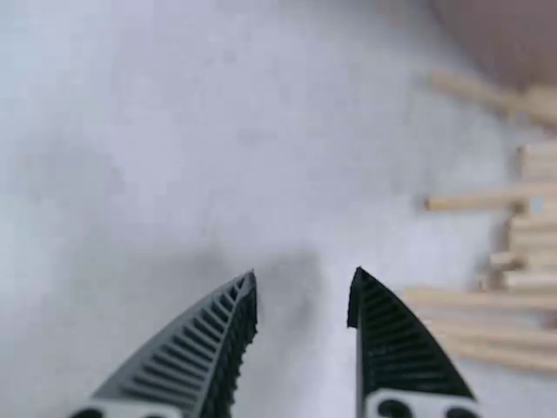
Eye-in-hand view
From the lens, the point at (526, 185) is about 5.5 in away.
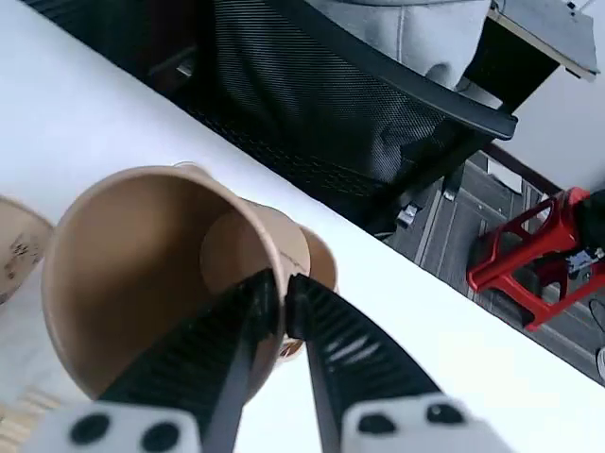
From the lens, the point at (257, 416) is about 14.7 in away.
